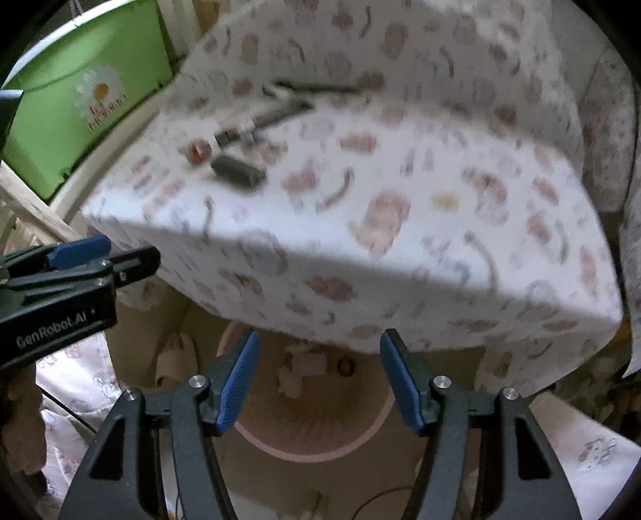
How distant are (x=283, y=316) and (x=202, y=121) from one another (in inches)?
9.78

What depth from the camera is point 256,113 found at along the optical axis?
21.9 cm

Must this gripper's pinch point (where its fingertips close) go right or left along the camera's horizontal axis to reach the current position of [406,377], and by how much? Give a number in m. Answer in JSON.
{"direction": "right", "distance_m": 0.030}

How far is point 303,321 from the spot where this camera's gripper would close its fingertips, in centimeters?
9.1

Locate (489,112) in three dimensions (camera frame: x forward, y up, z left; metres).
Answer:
(0.192, 0.185, -0.199)

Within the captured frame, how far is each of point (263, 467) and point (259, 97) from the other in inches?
26.20

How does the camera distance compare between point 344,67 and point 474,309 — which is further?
point 344,67

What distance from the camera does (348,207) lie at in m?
0.138

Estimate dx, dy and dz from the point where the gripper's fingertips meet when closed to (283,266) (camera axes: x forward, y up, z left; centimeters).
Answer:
(1.0, 3.8, 2.2)

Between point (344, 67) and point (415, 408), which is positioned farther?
point (344, 67)

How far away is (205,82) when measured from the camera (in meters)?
0.247

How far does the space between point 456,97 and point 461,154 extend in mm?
119

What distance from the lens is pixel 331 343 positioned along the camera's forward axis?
0.263 m

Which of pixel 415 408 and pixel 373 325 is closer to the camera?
pixel 415 408

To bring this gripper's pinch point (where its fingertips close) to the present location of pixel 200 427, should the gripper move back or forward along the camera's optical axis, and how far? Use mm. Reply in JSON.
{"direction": "back", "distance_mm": 77}

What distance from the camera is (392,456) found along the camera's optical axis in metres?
0.388

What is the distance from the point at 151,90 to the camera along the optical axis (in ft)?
1.067

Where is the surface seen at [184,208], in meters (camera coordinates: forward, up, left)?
(0.156, 0.045, 0.099)

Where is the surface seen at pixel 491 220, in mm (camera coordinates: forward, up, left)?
(125, 31, -107)

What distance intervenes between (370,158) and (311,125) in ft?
0.238

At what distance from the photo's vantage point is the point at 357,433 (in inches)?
10.39

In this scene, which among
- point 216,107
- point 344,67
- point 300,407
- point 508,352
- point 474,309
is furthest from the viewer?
point 300,407

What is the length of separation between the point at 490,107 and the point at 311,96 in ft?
0.695

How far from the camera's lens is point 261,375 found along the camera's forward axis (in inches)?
16.55

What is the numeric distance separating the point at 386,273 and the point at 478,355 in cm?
50.9

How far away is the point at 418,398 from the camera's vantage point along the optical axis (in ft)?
0.222

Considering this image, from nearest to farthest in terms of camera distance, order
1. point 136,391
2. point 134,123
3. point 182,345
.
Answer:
point 136,391 < point 134,123 < point 182,345
